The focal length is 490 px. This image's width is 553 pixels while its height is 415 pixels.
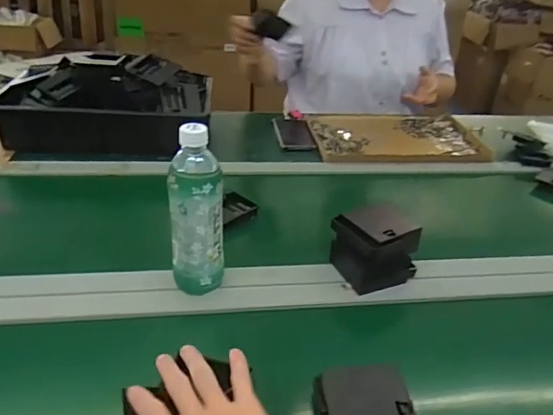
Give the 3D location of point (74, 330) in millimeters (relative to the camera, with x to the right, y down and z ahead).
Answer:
(-356, 217, 877)

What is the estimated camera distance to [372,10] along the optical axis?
4.213ft

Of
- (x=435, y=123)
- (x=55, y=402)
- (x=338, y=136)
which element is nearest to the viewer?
(x=55, y=402)

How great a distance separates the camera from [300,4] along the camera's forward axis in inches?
52.24

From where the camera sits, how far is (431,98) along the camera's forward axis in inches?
47.26

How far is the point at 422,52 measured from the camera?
1329 mm

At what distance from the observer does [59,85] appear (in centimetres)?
99.1

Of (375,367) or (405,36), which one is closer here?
(375,367)

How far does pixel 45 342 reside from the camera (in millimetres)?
854

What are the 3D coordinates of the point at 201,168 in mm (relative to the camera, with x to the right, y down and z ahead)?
(-87, -46, 571)

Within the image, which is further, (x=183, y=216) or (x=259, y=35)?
(x=259, y=35)

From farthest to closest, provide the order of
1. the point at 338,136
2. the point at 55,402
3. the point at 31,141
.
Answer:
1. the point at 338,136
2. the point at 31,141
3. the point at 55,402

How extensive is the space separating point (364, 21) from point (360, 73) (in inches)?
5.87

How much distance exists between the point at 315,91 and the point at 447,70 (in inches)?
17.79

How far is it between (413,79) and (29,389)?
3.669 ft

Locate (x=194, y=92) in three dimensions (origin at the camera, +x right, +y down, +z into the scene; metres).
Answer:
(-0.169, -0.236, 1.011)

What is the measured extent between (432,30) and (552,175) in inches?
22.17

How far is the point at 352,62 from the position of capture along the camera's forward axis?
126.5 cm

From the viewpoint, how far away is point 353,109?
1.276 m

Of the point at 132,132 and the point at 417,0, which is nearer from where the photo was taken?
the point at 132,132

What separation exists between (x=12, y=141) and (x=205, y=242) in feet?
1.906

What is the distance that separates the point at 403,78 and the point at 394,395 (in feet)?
3.288

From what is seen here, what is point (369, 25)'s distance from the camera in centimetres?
128.5
